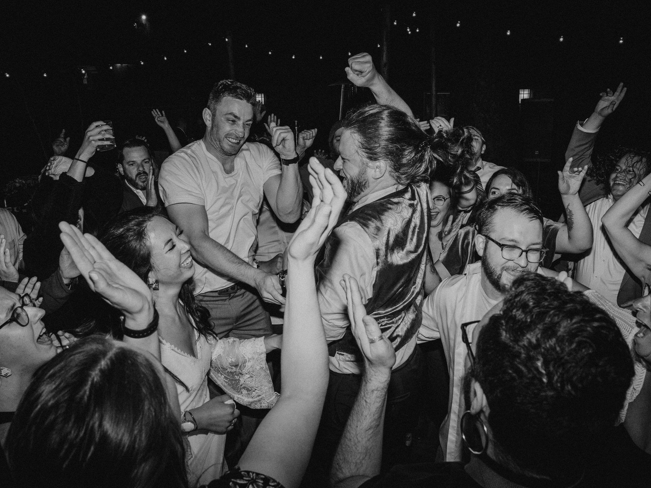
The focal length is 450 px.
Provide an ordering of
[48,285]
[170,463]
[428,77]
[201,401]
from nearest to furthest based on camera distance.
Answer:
1. [170,463]
2. [201,401]
3. [48,285]
4. [428,77]

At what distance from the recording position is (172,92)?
1397 cm

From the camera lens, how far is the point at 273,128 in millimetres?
3019

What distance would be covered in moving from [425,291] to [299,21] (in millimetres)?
11427

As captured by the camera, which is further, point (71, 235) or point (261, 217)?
point (261, 217)

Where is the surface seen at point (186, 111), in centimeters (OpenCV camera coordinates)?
(-422, -403, 1384)

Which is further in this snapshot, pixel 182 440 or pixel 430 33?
pixel 430 33

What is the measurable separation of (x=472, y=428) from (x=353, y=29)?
13.7m

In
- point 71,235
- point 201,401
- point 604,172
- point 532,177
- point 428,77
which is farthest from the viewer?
point 428,77

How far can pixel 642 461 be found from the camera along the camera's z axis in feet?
3.39

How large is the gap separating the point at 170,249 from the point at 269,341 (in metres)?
0.63

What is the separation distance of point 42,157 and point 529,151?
34.3ft

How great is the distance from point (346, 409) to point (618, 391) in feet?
4.51

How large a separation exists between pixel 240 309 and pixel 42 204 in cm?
139

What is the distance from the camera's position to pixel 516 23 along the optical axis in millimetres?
10318

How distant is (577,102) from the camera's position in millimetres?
13653

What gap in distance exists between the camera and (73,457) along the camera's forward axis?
89cm

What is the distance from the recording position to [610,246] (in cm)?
310

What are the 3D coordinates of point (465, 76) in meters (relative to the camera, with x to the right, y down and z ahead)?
(2.77, -3.31, 8.83)

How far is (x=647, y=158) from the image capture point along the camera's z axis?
3.50 m

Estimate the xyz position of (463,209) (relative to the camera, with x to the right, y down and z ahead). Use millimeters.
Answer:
(1029, -257, 3327)

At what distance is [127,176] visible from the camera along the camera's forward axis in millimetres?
4240

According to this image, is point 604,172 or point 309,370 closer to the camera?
point 309,370
